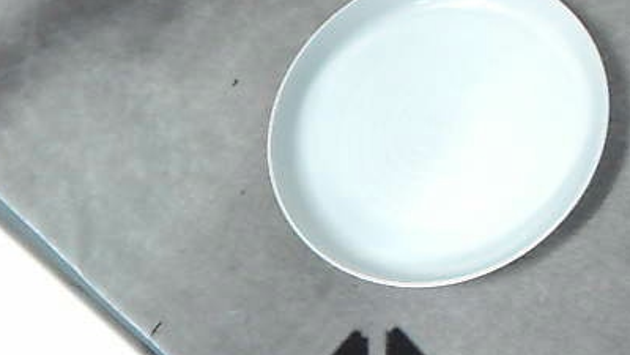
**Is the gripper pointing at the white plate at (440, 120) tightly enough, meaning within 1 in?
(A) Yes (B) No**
B

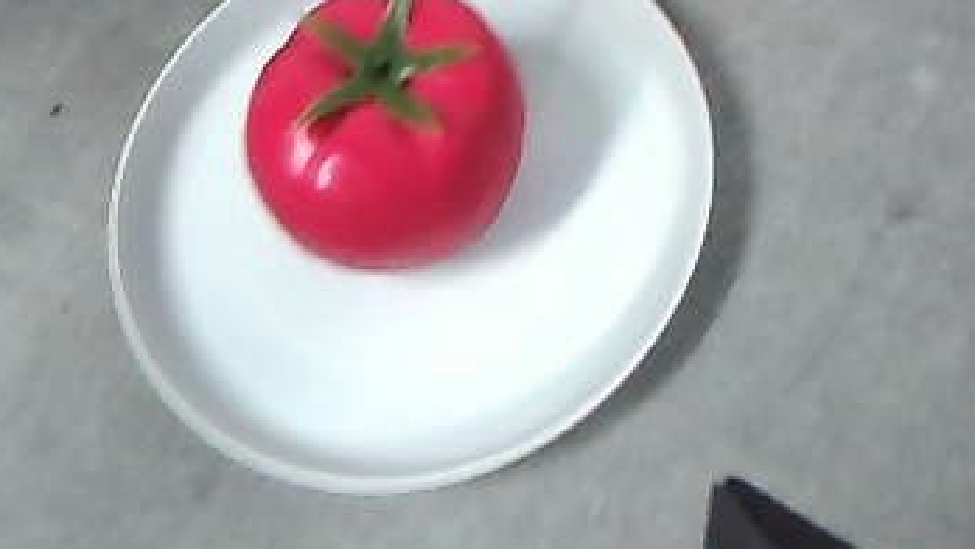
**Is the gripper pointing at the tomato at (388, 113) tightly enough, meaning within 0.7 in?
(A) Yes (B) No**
B

